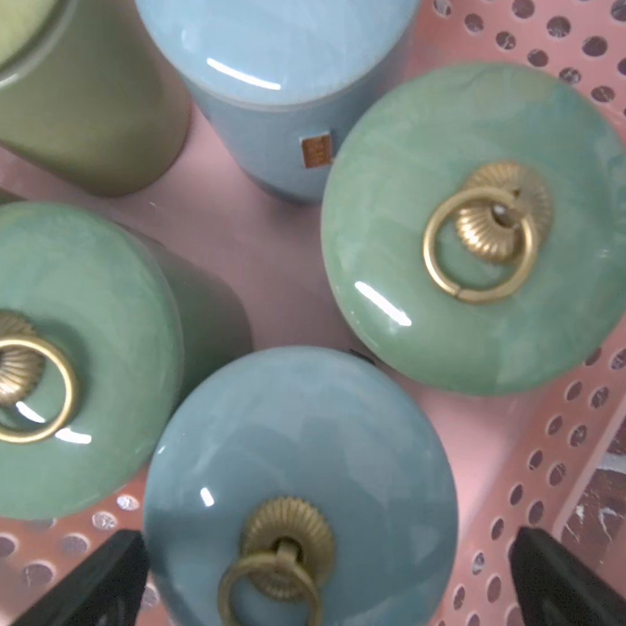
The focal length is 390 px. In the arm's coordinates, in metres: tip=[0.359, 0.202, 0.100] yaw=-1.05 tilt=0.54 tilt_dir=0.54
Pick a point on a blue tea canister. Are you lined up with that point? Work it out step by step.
Blue tea canister: at (298, 466)
Spot straight below the gripper: (329, 548)
Offset right in the image ≈ -0.008 m
Offset up in the image ≈ 0.021 m
Image right, in the arm's axes = (cos(yaw), sin(yaw)) = (cos(-1.05), sin(-1.05)) = (0.498, -0.867)
Image up, in the arm's axes = (-sin(yaw), cos(yaw)) = (0.867, 0.498)
Move = offset right × image right + offset up × image up = -0.008 × (0.498, -0.867) + 0.021 × (0.867, 0.498) = (0.014, 0.017) m
New position = tip + move = (0.359, 0.202) + (0.014, 0.017) = (0.373, 0.219) m
Distance to move = √(0.014² + 0.017²) = 0.022 m
Lined up (within 0.02 m)? 0.022 ≥ 0.02, so no
